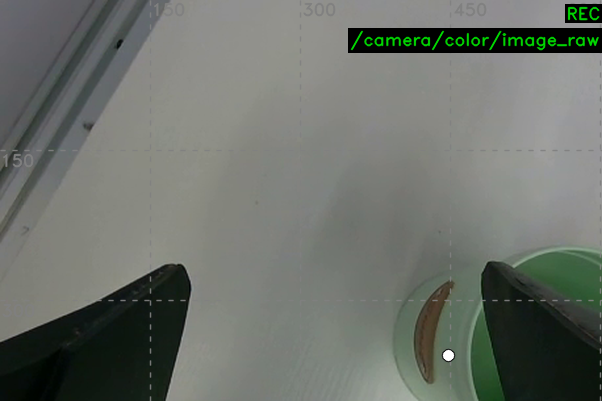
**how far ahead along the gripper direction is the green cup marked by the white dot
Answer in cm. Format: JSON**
{"answer_cm": 2.5}

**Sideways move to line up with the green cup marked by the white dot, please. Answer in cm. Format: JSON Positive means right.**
{"right_cm": 5.6}

